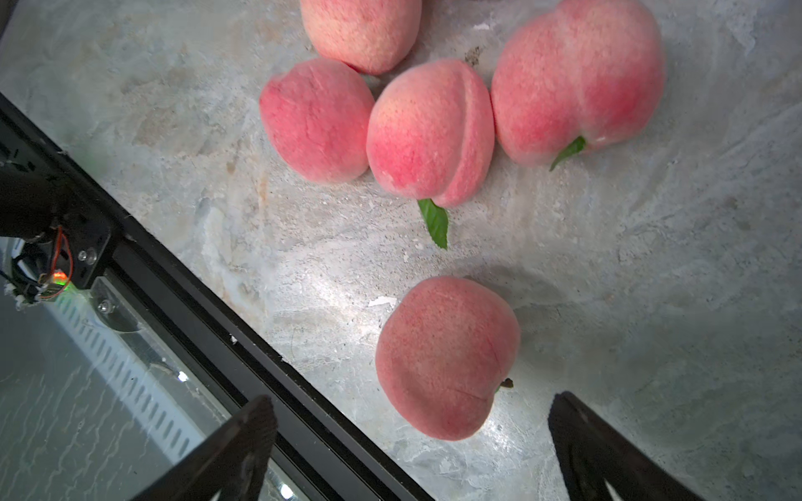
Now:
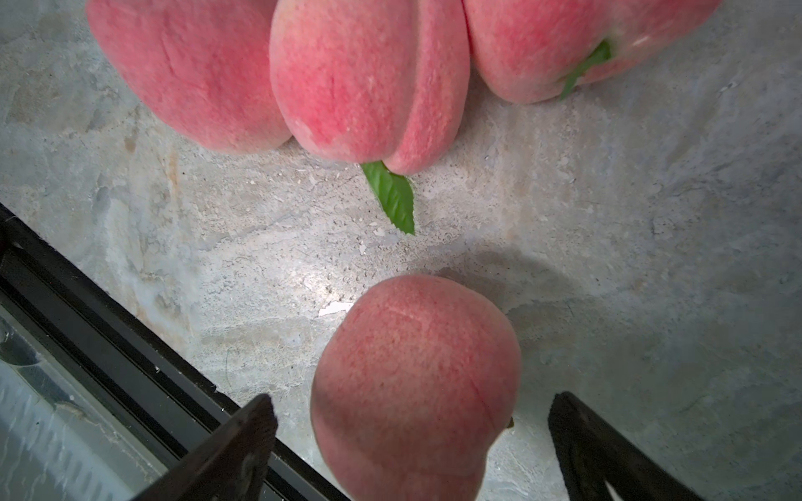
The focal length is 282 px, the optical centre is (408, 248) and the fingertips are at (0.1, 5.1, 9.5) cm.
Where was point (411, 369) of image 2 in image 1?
[451, 328]
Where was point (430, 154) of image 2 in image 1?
[464, 196]
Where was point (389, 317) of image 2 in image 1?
[436, 298]
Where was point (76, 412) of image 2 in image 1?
[167, 371]
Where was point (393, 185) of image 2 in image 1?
[436, 214]
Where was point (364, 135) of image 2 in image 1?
[426, 184]
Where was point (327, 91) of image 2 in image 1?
[409, 158]
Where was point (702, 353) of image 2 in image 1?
[652, 349]
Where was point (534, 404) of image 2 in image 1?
[530, 381]
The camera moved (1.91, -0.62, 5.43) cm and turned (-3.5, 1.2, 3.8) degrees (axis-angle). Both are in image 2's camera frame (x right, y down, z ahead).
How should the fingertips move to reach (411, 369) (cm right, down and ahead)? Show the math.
Same point in image 1: (451, 328)
Lens distortion: small
Without the rotation = (451, 328) rotated by (3.5, -1.2, -3.8) degrees = (449, 307)
Disparity in y = 307 - 369 = -62 px
Pixels from centre = 307 - 248 = 59 px
Depth = (focal length * move down - pixels from centre * move ahead) / disparity = (282 * (-0.62) - 59 * 5.43) / (-62) = (-174.84 - 320.37) / (-62) = -495.21 / (-62) = 8.0 cm
Right of the camera: about 0.1 cm
Down from the camera: about 3.2 cm
From the fingertips = (right, down, depth) - fingertips = (0.1, 3.2, 8.0) - (0.1, 5.1, 9.5) = (0.0, -1.9, -1.5) cm
Between the fingers? no
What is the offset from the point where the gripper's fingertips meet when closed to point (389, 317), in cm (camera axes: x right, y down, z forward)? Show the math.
Same point in image 1: (436, 298)
Lens distortion: small
Without the rotation = (436, 298) rotated by (3.5, -1.2, -3.8) degrees = (432, 279)
Disparity in x = 432 - 389 = 43 px
Pixels from centre = 432 - 408 = 24 px
Depth = (focal length * move right - pixels from centre * move ahead) / disparity = (282 * 1.91 - 24 * 5.43) / 43 = (538.62 - 130.32) / 43 = 408.3 / 43 = 9.5 cm
Right of the camera = (x - centre x) * depth / focal length = (389 - 408) * 9.5 / 282 = -0.6 cm
Down from the camera = (y - centre y) * depth / focal length = (317 - 248) * 9.5 / 282 = 2.3 cm
From the fingertips = (right, down, depth) - fingertips = (-0.6, 2.3, 9.5) - (0.1, 5.1, 9.5) = (-0.7, -2.8, 0.0) cm
Between the fingers? no
